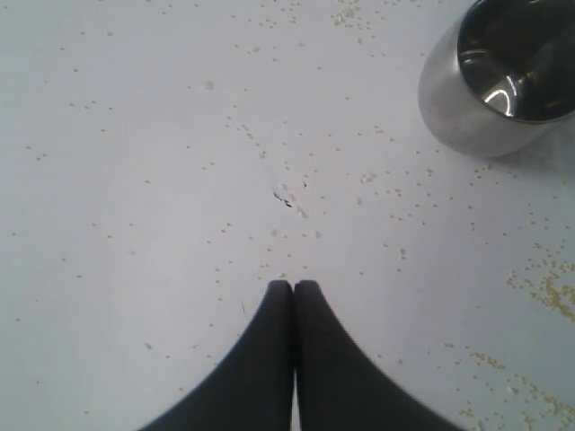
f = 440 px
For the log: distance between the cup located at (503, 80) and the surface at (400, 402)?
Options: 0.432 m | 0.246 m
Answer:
0.246 m
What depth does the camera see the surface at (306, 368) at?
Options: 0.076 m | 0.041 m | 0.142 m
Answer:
0.076 m
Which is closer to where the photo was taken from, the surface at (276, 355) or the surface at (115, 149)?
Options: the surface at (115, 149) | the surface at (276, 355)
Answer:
the surface at (276, 355)
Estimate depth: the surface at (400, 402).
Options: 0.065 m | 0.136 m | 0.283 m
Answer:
0.065 m
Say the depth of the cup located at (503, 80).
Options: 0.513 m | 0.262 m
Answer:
0.262 m
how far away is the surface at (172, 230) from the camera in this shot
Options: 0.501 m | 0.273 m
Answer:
0.273 m
